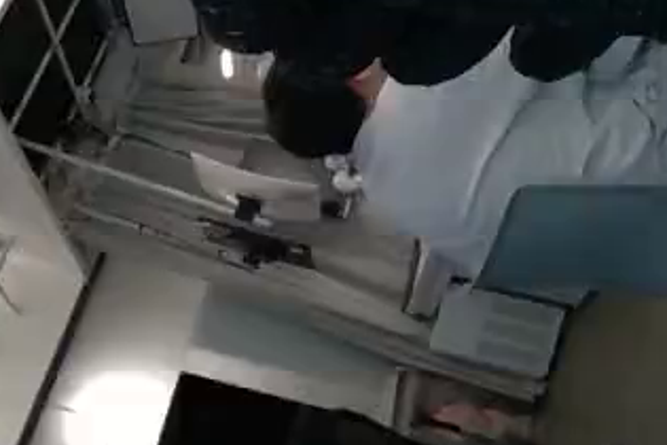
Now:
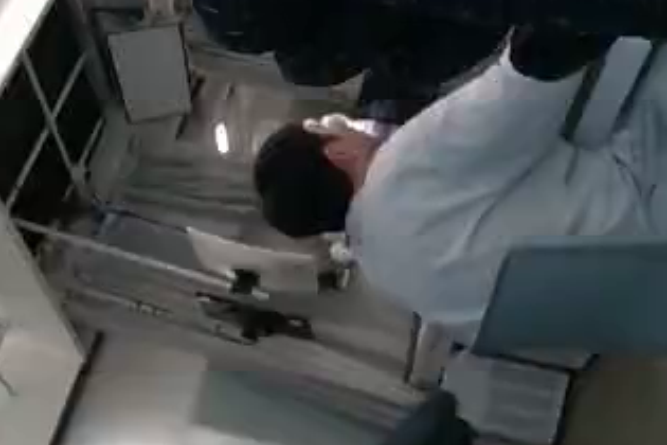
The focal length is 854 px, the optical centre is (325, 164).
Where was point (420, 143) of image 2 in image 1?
hidden
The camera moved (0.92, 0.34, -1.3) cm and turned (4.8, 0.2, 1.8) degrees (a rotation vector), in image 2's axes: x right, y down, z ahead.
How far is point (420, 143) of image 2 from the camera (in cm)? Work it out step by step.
Match in image 1: hidden, so can't triangulate
Depth ≈ 111.0 cm
